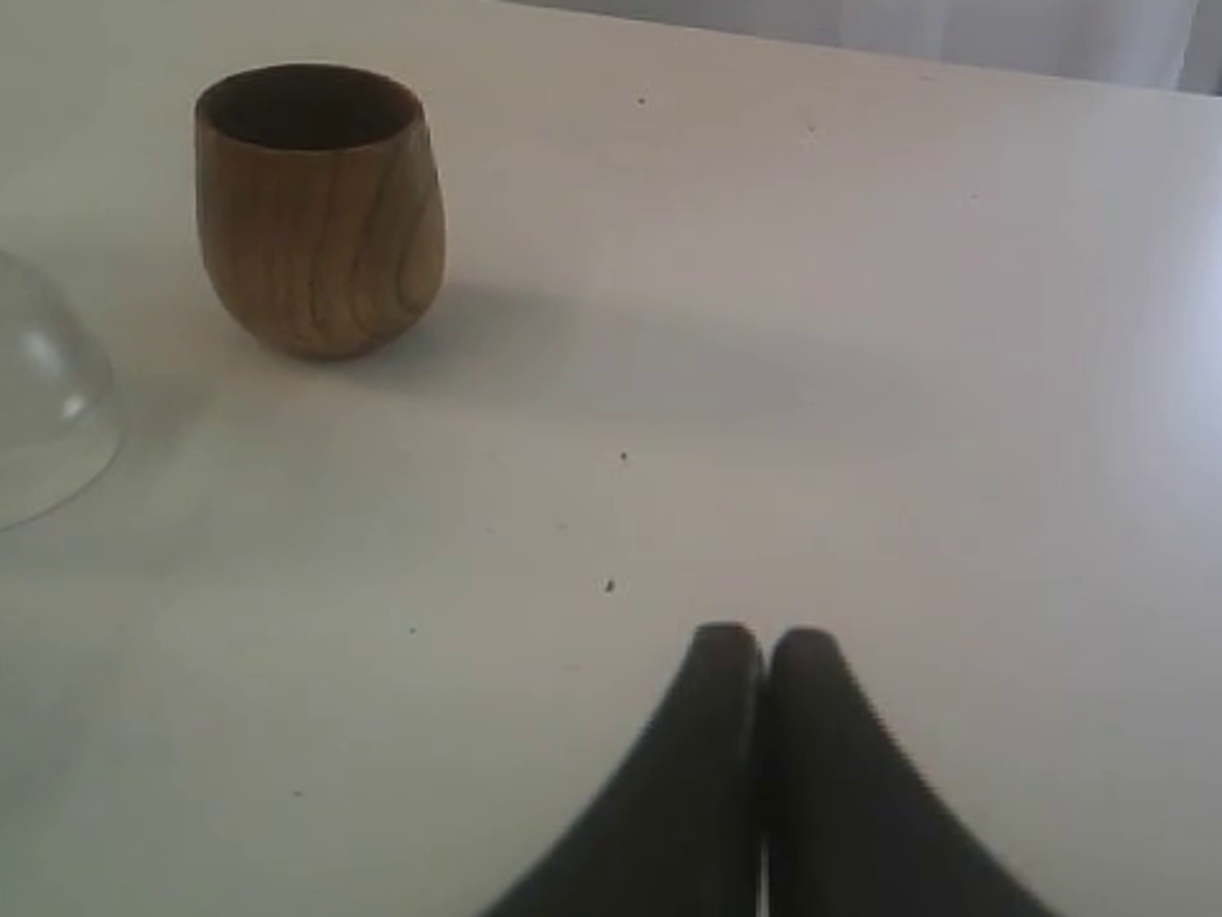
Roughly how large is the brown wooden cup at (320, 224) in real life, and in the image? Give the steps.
True size ≈ 9.6 cm
Endpoints: (309, 65), (330, 357)
Apparent size = √((330 − 309)² + (357 − 65)²) = 293 px
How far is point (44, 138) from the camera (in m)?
0.52
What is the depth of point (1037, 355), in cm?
48.4
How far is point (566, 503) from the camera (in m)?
0.38
